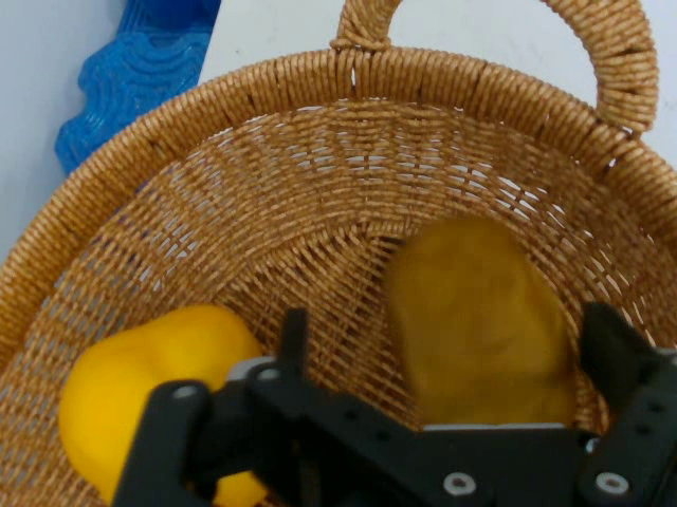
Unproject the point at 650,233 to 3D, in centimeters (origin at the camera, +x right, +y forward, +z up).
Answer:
(10.3, 21.4, 0.6)

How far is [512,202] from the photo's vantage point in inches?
10.37

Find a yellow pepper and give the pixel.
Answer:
(148, 380)

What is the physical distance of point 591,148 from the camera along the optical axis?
21.7 centimetres

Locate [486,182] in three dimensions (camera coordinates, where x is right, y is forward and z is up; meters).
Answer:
(0.061, 0.267, 0.029)

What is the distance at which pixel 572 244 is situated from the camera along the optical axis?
251 millimetres

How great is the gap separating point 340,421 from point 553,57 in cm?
25.8

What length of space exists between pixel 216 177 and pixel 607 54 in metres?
0.166

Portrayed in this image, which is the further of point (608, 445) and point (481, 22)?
point (481, 22)

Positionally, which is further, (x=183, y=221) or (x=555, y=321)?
(x=183, y=221)

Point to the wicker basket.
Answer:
[266,96]

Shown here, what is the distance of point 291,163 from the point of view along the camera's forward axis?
0.947 feet

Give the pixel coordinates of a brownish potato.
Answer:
(476, 317)

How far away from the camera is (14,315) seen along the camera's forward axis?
0.250m

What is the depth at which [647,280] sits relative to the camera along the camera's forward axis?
223mm

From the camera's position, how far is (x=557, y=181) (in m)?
0.241

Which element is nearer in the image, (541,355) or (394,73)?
(541,355)

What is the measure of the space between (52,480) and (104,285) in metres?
0.087

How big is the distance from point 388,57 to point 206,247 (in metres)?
0.122

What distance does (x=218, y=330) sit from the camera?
0.744ft
